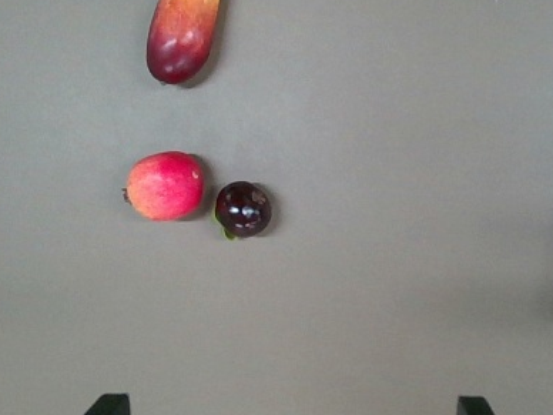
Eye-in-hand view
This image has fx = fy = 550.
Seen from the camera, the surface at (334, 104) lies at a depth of 60.8 cm.
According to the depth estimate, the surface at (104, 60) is 65.1 cm from the camera.
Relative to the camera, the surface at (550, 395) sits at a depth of 59.1 cm.
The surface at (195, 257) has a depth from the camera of 65.1 cm.
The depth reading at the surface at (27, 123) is 67.4 cm.
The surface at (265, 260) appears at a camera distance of 63.6 cm.
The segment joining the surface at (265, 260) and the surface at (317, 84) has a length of 20.5 cm.
